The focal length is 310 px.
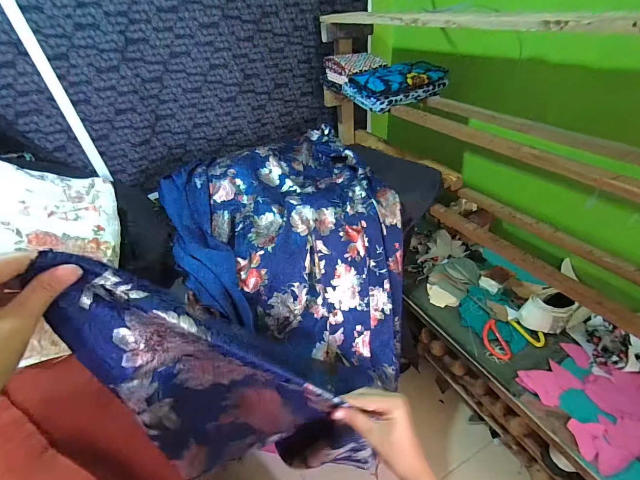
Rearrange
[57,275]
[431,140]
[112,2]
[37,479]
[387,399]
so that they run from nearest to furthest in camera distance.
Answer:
1. [57,275]
2. [387,399]
3. [37,479]
4. [112,2]
5. [431,140]

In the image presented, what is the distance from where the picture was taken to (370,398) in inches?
14.88

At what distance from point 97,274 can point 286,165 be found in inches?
31.04

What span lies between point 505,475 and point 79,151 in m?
1.703

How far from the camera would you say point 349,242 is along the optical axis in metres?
0.829

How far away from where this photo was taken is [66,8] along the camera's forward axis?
31.18 inches

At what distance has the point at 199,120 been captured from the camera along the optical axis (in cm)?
109.2

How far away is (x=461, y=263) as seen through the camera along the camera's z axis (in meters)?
0.978

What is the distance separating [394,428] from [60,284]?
35.3cm

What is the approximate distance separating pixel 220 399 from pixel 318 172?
79.0cm

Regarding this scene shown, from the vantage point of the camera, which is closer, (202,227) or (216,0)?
(202,227)

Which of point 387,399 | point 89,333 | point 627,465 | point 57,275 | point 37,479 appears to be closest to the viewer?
point 57,275

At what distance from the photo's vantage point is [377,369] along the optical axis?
0.875 m

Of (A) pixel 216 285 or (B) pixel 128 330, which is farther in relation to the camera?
(A) pixel 216 285

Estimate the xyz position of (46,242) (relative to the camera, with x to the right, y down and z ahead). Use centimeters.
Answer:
(-47.0, 0.5, 54.4)

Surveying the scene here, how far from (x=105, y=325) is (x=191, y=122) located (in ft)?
3.224

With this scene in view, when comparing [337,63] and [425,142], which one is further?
[425,142]

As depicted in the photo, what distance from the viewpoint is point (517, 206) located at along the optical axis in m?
1.192

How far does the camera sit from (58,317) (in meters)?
0.248

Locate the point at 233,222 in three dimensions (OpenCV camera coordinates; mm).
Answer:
(-228, -46, 834)

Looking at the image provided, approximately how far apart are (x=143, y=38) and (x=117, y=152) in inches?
13.34

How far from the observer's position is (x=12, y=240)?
514 mm

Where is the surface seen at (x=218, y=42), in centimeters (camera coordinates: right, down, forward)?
(-31.7, -61.7, 99.0)
